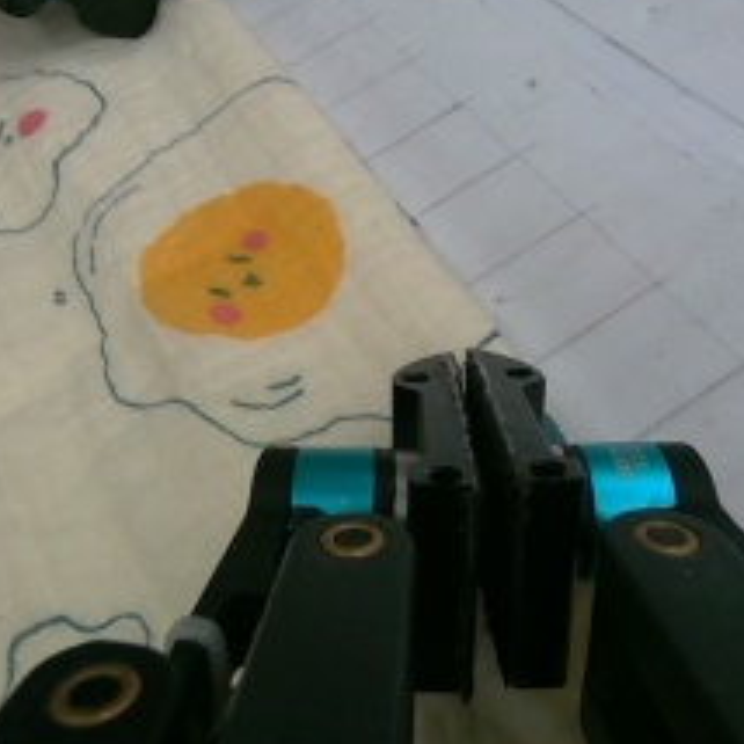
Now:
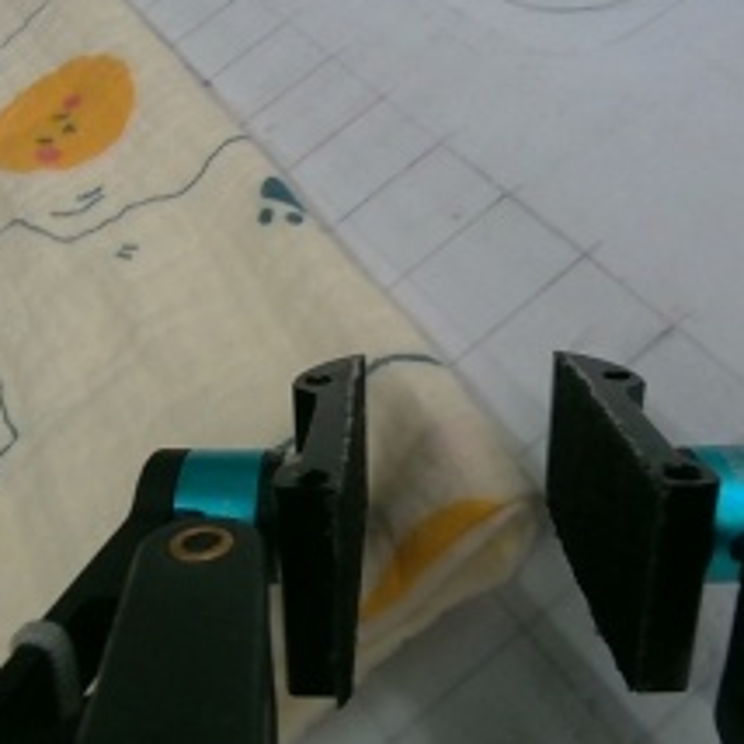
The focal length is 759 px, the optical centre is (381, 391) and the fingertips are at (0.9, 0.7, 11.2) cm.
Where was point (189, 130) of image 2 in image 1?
[422, 324]
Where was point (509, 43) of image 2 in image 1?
out of view
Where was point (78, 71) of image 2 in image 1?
[263, 200]
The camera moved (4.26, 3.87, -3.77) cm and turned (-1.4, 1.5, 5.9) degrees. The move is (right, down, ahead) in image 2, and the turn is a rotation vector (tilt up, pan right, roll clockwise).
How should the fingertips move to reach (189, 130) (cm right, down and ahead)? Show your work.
Match in image 1: (422, 324)
Lens distortion: small
Corrected for the turn = (422, 324) rotated by (1.4, -1.5, -5.9) degrees = (394, 303)
Parallax in x = 394 - 189 = 205 px
Pixels from centre = 394 - 381 = 13 px
Depth = (focal length * move right - pixels from centre * move ahead) / parallax = (759 * 4.26 - 13 * (-3.77)) / 205 = (3233.34 - (-49.01)) / 205 = 3282.35 / 205 = 16.0 cm
Right of the camera = (x - centre x) * depth / focal length = (189 - 381) * 16.0 / 759 = -4.0 cm
Down from the camera = (y - centre y) * depth / focal length = (130 - 391) * 16.0 / 759 = -5.5 cm
Offset = (right, down, depth) - fingertips = (-4.0, -5.5, 16.0) - (0.9, 0.7, 11.2) = (-4.9, -6.2, 4.8) cm
Is that point where the fingertips would close? no
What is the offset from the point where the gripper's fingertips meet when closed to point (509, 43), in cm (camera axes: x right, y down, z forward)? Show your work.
Match in image 1: out of view, so can't triangulate
Estimated depth: about 15.3 cm
Right of the camera = (x - centre x) * depth / focal length = (509 - 381) * 15.3 / 759 = 2.6 cm
Down from the camera = (y - centre y) * depth / focal length = (43 - 391) * 15.3 / 759 = -7.0 cm
Offset = (right, down, depth) - fingertips = (2.6, -7.0, 15.3) - (0.9, 0.7, 11.2) = (1.7, -7.7, 4.1) cm
Is that point where the fingertips would close? no
